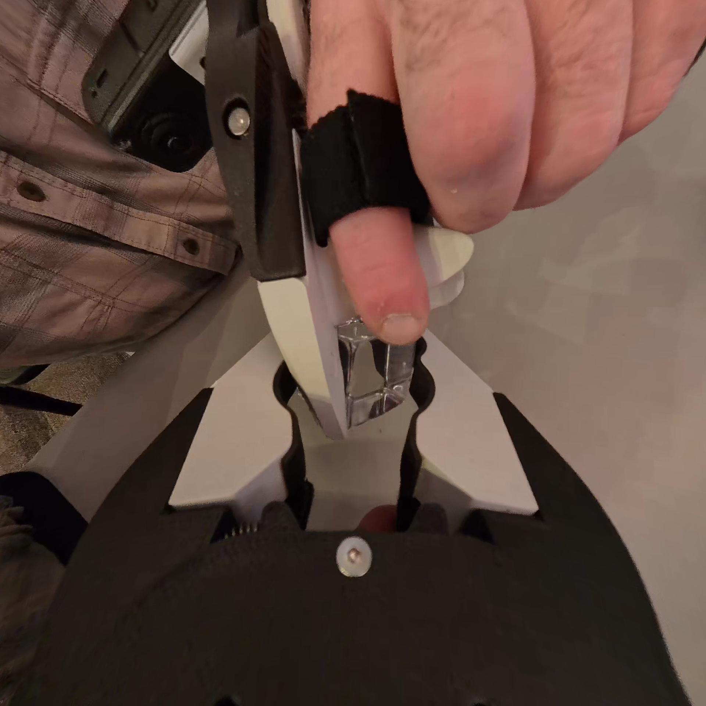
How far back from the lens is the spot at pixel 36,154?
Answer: 19.3 centimeters
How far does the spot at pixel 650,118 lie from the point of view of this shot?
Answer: 7.1 centimeters
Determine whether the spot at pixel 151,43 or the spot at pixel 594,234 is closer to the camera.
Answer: The spot at pixel 151,43
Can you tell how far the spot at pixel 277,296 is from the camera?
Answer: 8.2 centimeters
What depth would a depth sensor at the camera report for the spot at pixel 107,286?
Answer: 23.2 centimeters
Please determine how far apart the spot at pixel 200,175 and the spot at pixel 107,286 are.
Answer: 11.8 centimeters
